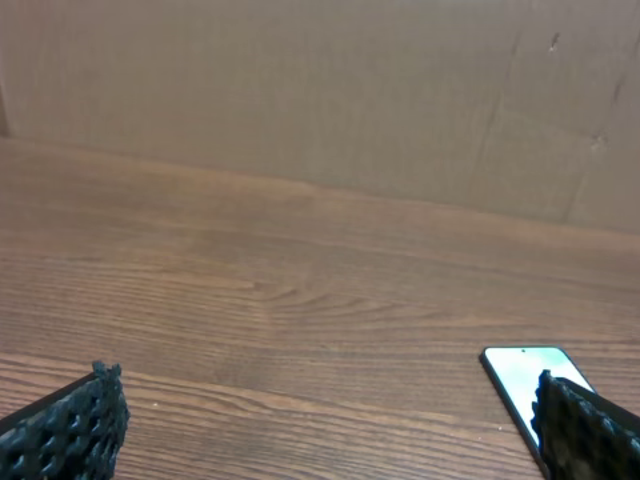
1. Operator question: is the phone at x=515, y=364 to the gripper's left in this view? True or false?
false
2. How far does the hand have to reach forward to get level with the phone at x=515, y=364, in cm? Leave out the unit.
19.4
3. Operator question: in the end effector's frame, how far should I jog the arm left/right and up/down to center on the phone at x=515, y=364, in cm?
right by 14.4; down by 16.7
